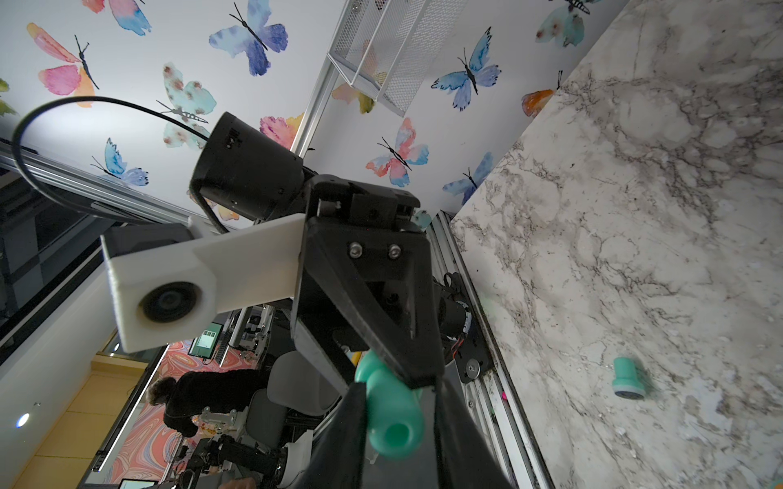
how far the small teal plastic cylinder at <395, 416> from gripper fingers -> 1.4 centimetres
